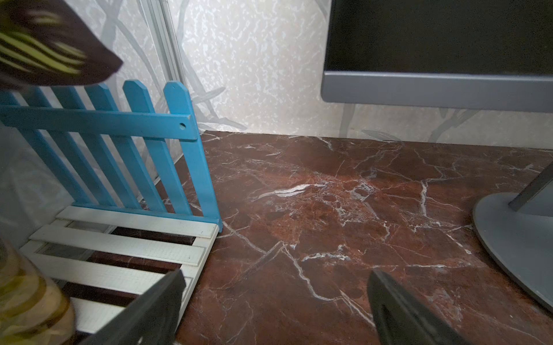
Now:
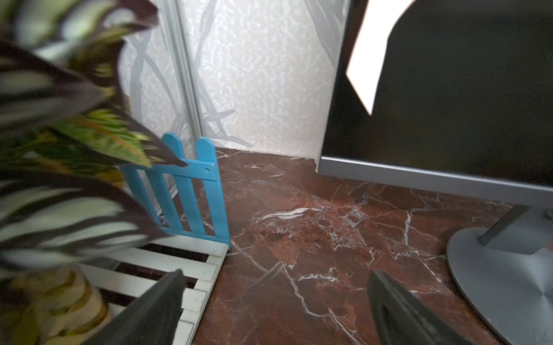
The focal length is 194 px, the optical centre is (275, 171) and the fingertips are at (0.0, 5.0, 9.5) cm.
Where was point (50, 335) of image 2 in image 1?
out of view
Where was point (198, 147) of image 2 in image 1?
[169, 97]
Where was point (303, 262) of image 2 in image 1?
[307, 240]
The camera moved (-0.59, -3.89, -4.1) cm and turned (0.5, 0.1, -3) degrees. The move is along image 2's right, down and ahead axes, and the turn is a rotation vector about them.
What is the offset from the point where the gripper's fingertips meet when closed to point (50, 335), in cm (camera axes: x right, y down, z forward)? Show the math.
Match in image 1: out of view, so can't triangulate
Depth by eye ≈ 16.4 cm
Right of the camera ≈ -19.1 cm
Down from the camera ≈ 13.0 cm
From the fingertips = (right, down, depth) - fingertips = (-19.1, 13.0, 16.4) - (0.0, 5.0, 9.5) = (-19.1, 8.0, 6.9) cm
Between the fingers? no
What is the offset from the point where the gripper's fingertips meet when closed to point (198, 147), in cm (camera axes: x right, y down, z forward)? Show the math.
Match in image 1: (169, 97)
Lens distortion: small
With the camera's turn undone = (169, 97) rotated by (-0.5, -0.1, 3) degrees = (173, 93)
Parallax in y = 93 - 147 = -54 px
Pixels from centre = 93 - 171 = -78 px
Depth = (focal length * move down - pixels from centre * move ahead) / parallax = (194 * (-3.89) - (-78) * (-4.1)) / (-54) = (-754.66 - 319.8) / (-54) = -1074.46 / (-54) = 19.9 cm
Right of the camera ≈ -7.9 cm
Down from the camera ≈ -2.3 cm
From the fingertips = (right, down, depth) - fingertips = (-7.9, -2.3, 19.9) - (0.0, 5.0, 9.5) = (-7.9, -7.3, 10.4) cm
Between the fingers? no
